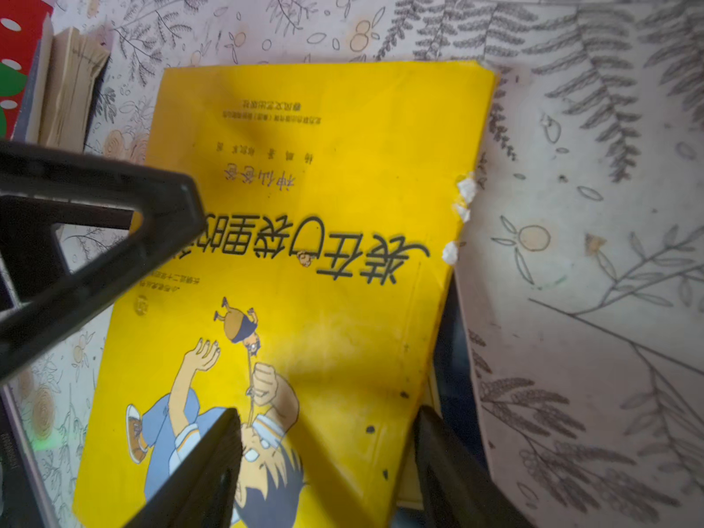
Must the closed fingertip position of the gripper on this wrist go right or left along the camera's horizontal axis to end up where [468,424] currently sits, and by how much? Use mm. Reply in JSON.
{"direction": "right", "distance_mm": 47}

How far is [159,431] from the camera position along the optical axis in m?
0.116

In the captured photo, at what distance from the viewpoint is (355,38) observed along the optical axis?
5.25 inches

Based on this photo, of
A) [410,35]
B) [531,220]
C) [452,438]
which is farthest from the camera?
[410,35]

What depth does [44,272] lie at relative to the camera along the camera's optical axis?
127mm

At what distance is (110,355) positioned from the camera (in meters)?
0.128

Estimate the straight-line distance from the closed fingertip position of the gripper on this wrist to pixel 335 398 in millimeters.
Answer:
9

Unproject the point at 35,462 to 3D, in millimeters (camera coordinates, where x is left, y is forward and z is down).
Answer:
(246, 213, 145)

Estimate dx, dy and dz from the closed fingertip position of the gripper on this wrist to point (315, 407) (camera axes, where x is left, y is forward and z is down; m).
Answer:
(0.003, 0.004, -0.004)

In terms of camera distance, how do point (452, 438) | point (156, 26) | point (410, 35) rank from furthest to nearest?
point (156, 26), point (410, 35), point (452, 438)

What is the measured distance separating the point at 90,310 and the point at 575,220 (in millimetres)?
134

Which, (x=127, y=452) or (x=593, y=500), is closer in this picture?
(x=593, y=500)

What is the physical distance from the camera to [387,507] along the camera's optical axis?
3.53 inches

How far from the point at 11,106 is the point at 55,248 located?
37.3cm

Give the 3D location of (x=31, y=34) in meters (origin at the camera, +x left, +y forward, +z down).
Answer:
(0.368, 0.305, -0.247)

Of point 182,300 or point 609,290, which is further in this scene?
point 182,300

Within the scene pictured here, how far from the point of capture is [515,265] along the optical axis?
0.102m

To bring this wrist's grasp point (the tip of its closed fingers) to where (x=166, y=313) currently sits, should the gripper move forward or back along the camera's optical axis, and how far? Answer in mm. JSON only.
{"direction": "forward", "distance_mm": 27}

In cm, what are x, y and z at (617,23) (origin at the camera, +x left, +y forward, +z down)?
(-8.2, 9.8, -7.0)

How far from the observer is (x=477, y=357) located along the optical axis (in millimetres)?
103

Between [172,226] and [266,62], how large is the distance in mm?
122

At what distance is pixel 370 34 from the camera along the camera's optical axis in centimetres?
13.0

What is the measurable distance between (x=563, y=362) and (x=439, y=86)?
0.286 ft

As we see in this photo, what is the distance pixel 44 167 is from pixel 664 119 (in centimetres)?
15.9

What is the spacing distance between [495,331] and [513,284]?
1.6 centimetres

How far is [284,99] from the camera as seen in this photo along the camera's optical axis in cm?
11.0
